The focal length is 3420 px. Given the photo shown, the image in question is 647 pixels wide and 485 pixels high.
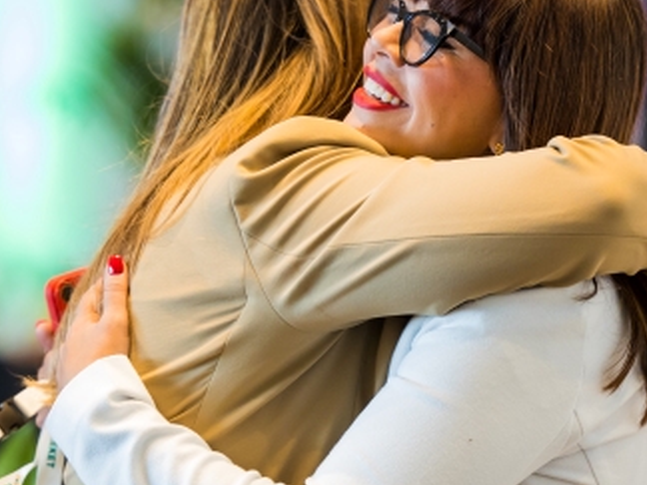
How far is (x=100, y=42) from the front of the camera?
12919 millimetres

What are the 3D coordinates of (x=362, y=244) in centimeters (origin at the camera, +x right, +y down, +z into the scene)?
(3, 0, 253)

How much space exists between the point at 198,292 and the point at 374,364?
151 millimetres

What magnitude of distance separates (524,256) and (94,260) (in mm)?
590

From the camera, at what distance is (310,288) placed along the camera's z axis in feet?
8.48

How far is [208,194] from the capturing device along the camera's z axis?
2718mm

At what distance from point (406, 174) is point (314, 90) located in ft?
1.46

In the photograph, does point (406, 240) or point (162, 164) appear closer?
point (406, 240)

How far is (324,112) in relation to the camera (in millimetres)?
3030

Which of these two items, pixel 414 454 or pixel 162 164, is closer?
pixel 414 454

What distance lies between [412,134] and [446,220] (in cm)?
34

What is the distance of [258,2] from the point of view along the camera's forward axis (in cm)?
308

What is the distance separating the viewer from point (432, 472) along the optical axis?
251cm

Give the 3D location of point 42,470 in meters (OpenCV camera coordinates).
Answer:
(-0.25, 0.20, 3.00)

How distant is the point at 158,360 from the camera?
2774mm

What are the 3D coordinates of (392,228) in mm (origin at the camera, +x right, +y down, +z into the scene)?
(51, -10, 2530)

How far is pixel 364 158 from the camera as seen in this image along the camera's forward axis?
2.67 m

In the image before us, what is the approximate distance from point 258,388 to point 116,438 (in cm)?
13

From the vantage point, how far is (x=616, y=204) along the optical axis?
100 inches

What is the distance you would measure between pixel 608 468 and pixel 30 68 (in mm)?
11261
